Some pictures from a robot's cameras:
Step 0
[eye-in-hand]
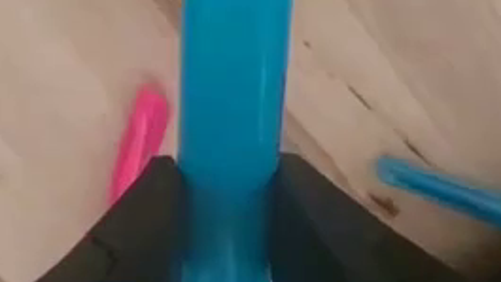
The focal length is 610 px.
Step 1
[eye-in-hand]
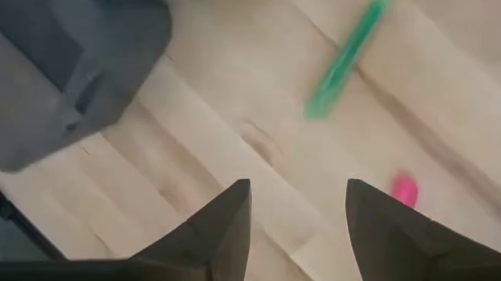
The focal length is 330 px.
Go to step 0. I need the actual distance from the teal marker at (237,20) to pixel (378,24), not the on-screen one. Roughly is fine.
151 millimetres
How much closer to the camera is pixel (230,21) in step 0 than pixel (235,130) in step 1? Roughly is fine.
154 millimetres
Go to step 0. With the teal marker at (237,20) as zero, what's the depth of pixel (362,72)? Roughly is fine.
148 millimetres
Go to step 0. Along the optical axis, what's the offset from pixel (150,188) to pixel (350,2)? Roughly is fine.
135 millimetres
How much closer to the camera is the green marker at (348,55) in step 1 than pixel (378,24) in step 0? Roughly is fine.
32 millimetres
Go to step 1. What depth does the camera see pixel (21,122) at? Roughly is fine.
247 millimetres
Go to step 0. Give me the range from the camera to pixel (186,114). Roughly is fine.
96 millimetres
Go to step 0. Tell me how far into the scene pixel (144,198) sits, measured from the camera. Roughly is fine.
86 millimetres
